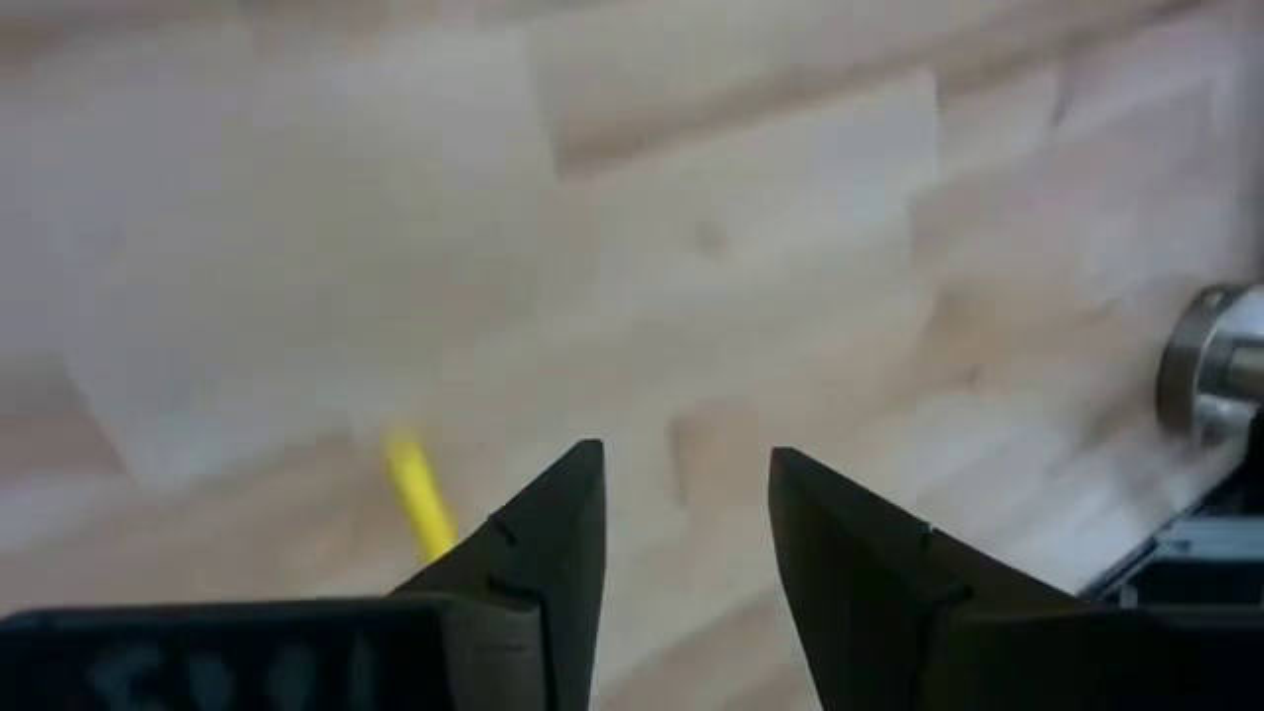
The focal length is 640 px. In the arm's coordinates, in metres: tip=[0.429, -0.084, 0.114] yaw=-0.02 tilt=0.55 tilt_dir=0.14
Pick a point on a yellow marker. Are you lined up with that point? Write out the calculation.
Yellow marker: pixel (417, 492)
Going straight down, the gripper lands at: (501, 353)
Offset right in the image ≈ -0.029 m
Offset up in the image ≈ -0.037 m
Image right, in the arm's axes = (cos(yaw), sin(yaw)) = (cos(-0.02), sin(-0.02)) = (1.000, -0.020)
Image up, in the arm's axes = (-sin(yaw), cos(yaw)) = (0.020, 1.000)
Move = offset right × image right + offset up × image up = -0.029 × (1.000, -0.020) + (-0.037) × (0.020, 1.000) = (-0.030, -0.036) m
New position = tip + move = (0.429, -0.084) + (-0.030, -0.036) = (0.399, -0.120) m
Distance to move = √((-0.030)² + (-0.036)²) = 0.047 m
Lined up (within 0.02 m)? 0.047 ≥ 0.02, so no
